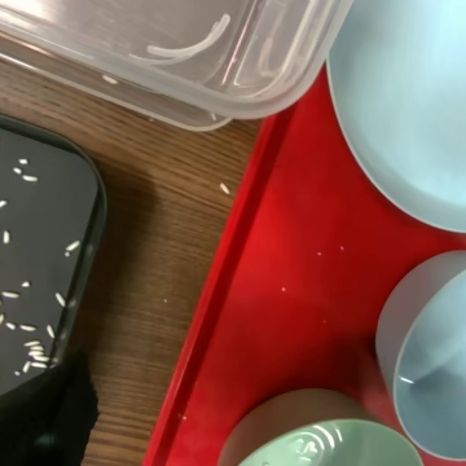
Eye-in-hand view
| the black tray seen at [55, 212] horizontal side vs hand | left |
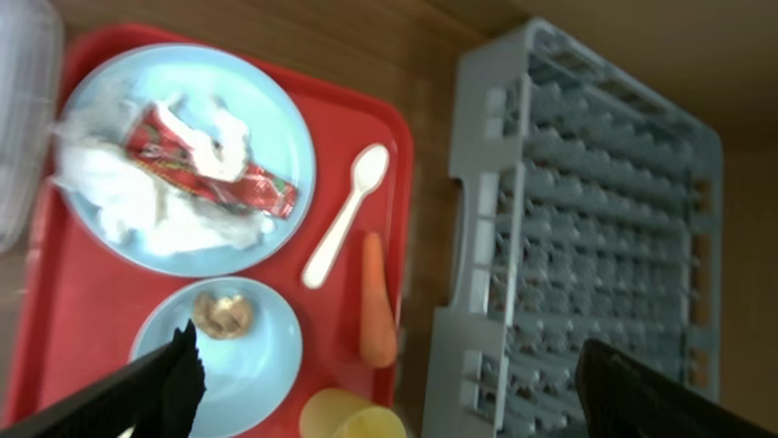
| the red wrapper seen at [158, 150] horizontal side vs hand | left |
